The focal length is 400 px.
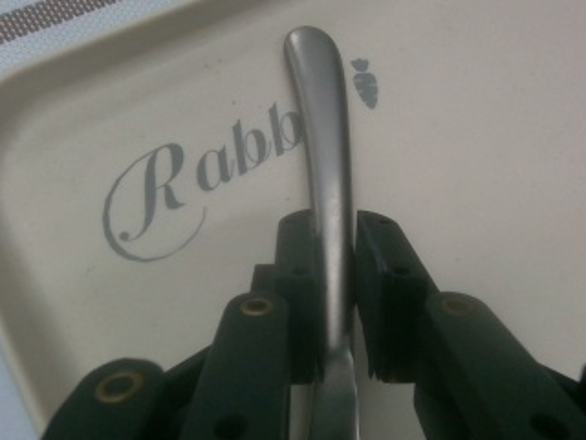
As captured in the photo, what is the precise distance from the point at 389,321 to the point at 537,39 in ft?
0.468

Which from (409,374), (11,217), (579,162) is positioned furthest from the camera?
(579,162)

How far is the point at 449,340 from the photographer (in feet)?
0.198

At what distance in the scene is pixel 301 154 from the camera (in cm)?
12.2

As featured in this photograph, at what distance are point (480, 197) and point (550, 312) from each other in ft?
0.135

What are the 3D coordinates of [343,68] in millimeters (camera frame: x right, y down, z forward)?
(17, -52, 137)

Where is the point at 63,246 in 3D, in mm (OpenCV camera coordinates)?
(-64, 7, 111)

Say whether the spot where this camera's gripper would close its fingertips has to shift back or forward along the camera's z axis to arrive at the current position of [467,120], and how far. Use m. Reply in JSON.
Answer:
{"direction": "forward", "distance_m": 0.025}

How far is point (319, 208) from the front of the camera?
100 mm

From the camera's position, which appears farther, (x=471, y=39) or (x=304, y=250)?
(x=471, y=39)

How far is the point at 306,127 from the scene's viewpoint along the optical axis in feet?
0.388

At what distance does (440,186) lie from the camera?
0.130 meters

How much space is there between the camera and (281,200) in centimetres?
12.2

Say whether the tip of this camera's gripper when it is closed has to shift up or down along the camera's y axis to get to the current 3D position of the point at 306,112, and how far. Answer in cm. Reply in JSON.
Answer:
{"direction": "up", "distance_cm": 3.9}

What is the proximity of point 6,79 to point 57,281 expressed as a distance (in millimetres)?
59

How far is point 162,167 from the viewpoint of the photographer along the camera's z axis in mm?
121

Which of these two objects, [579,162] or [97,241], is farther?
[579,162]

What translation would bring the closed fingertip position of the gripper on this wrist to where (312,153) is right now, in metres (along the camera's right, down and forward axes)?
(-0.005, -0.027, 0.001)

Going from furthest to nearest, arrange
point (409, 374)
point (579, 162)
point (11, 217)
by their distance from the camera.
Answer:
point (579, 162) → point (11, 217) → point (409, 374)

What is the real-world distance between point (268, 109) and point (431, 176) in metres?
0.058

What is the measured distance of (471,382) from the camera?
0.053 metres

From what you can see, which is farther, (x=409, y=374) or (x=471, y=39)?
(x=471, y=39)

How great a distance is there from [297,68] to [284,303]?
8.2cm

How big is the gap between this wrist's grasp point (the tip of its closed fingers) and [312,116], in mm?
38

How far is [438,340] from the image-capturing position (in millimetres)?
63

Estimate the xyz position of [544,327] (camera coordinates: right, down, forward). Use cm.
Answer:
(7.7, 3.3, 11.9)

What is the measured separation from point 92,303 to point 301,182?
67 millimetres
